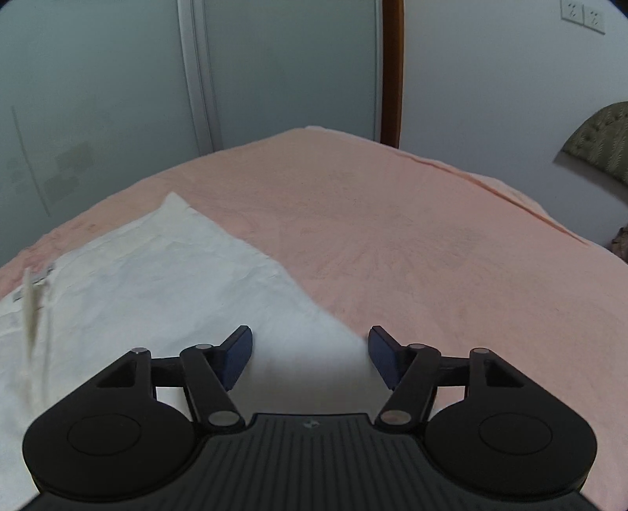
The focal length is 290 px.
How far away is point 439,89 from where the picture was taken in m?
0.88

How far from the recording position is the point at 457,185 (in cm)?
33.2

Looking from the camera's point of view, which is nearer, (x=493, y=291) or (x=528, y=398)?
(x=528, y=398)

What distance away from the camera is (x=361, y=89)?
0.93m

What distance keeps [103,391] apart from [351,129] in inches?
43.11

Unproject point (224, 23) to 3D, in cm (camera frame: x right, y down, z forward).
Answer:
(-20.6, -56.0, 48.7)

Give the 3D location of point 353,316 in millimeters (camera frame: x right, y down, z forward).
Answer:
(28, 36, 209)

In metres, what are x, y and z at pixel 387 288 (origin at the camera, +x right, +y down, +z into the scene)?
(0.058, 0.018, 0.226)

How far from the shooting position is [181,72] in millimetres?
494

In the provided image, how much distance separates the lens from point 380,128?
1116 mm

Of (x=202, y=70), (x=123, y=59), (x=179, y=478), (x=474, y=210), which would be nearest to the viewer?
(x=179, y=478)

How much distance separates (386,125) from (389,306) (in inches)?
44.01

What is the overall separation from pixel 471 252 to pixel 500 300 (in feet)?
0.19

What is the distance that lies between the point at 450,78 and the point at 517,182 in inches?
17.77

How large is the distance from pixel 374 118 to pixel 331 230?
976 millimetres

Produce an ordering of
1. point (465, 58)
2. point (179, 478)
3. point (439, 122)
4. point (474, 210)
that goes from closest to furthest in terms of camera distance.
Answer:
point (179, 478), point (474, 210), point (465, 58), point (439, 122)

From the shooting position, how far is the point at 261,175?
37.5 cm

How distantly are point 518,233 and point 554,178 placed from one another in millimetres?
822

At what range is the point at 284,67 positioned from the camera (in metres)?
0.68

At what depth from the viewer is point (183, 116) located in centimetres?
56.0

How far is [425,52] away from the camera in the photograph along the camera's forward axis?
2.703 feet

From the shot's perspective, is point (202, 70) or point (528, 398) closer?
point (528, 398)
